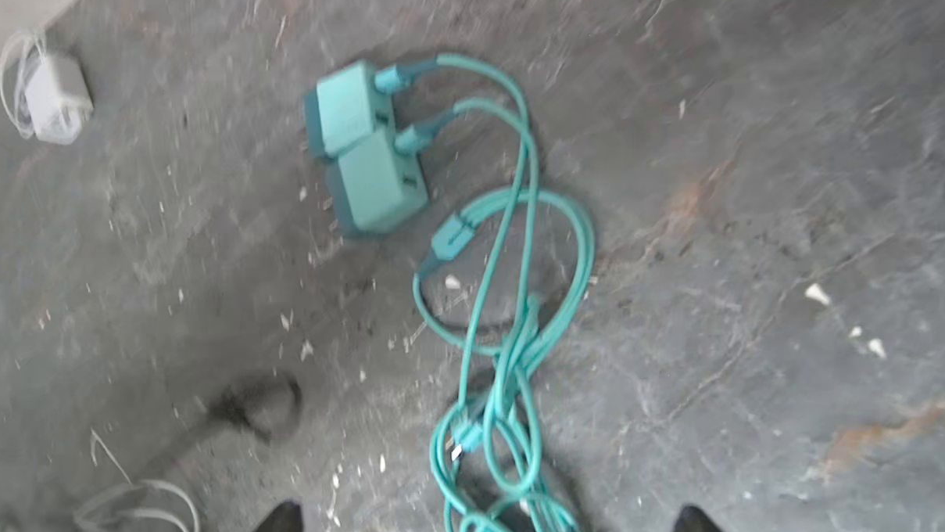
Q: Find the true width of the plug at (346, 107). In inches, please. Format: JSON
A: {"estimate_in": 1.9}
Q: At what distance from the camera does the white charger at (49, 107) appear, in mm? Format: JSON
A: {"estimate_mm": 449}
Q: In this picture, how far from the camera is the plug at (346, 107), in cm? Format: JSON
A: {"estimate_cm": 28.3}
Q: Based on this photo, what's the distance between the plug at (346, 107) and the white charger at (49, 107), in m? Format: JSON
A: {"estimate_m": 0.343}
